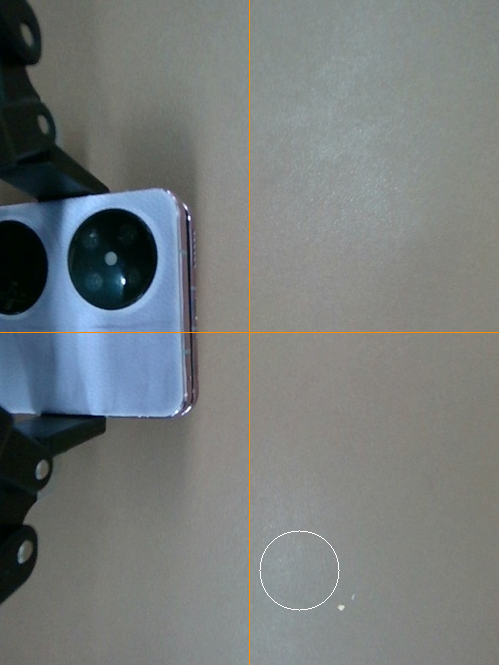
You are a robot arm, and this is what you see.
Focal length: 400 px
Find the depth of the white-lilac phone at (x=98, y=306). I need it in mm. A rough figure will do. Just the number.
132
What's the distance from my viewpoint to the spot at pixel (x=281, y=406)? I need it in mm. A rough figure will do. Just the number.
186
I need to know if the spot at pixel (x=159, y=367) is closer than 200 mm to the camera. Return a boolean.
true
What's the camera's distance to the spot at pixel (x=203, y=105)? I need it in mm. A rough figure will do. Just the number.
162
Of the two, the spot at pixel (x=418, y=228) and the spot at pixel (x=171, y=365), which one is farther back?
spot at pixel (x=418, y=228)
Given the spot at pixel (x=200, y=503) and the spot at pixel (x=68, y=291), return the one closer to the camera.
spot at pixel (x=68, y=291)
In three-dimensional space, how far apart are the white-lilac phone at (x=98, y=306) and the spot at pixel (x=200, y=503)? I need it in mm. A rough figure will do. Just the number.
115
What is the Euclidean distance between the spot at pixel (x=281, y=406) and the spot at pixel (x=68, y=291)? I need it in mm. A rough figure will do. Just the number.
103
